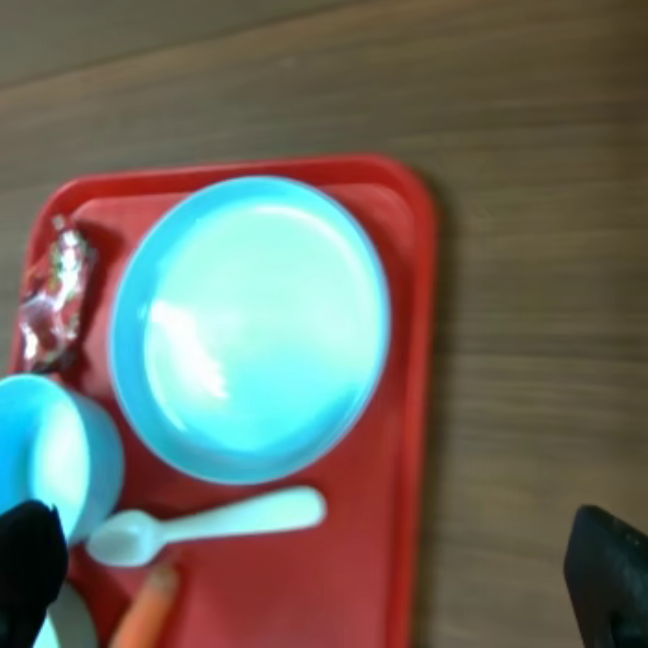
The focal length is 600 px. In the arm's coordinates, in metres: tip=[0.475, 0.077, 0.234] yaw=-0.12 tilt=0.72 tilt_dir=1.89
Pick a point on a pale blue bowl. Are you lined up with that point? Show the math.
Pale blue bowl: at (250, 311)
Where the gripper would land if it went straight down: (470, 468)
Error right in the image ≈ -0.129 m
Error up in the image ≈ 0.092 m
Image right, in the arm's axes = (cos(yaw), sin(yaw)) = (cos(-0.12), sin(-0.12)) = (0.993, -0.120)
Image up, in the arm's axes = (-sin(yaw), cos(yaw)) = (0.120, 0.993)
Move = error right * image right + error up * image up = -0.129 * (0.993, -0.120) + 0.092 * (0.120, 0.993) = (-0.117, 0.107) m
New position = tip + move = (0.475, 0.077) + (-0.117, 0.107) = (0.358, 0.184) m
Distance to move = sqrt((-0.117)^2 + 0.107^2) = 0.159 m
Lined up (within 0.02 m)? 0.159 >= 0.02, so no
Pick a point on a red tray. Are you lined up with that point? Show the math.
Red tray: at (304, 589)
Where the gripper would land if it went straight down: (470, 468)
Error right in the image ≈ -0.092 m
Error up in the image ≈ -0.069 m
Image right, in the arm's axes = (cos(yaw), sin(yaw)) = (cos(-0.12), sin(-0.12)) = (0.993, -0.120)
Image up, in the arm's axes = (-sin(yaw), cos(yaw)) = (0.120, 0.993)
Move = error right * image right + error up * image up = -0.092 * (0.993, -0.120) + (-0.069) * (0.120, 0.993) = (-0.100, -0.057) m
New position = tip + move = (0.475, 0.077) + (-0.100, -0.057) = (0.375, 0.020) m
Distance to move = sqrt((-0.100)^2 + (-0.057)^2) = 0.115 m
Lined up (within 0.02 m)? 0.115 >= 0.02, so no
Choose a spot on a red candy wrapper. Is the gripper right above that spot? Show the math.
Red candy wrapper: at (58, 276)
Where the gripper would land if it went straight down: (470, 468)
Error right in the image ≈ -0.277 m
Error up in the image ≈ 0.126 m
Image right, in the arm's axes = (cos(yaw), sin(yaw)) = (cos(-0.12), sin(-0.12)) = (0.993, -0.120)
Image up, in the arm's axes = (-sin(yaw), cos(yaw)) = (0.120, 0.993)
Move = error right * image right + error up * image up = -0.277 * (0.993, -0.120) + 0.126 * (0.120, 0.993) = (-0.260, 0.158) m
New position = tip + move = (0.475, 0.077) + (-0.260, 0.158) = (0.215, 0.235) m
Distance to move = sqrt((-0.260)^2 + 0.158^2) = 0.304 m
Lined up (within 0.02 m)? 0.304 >= 0.02, so no
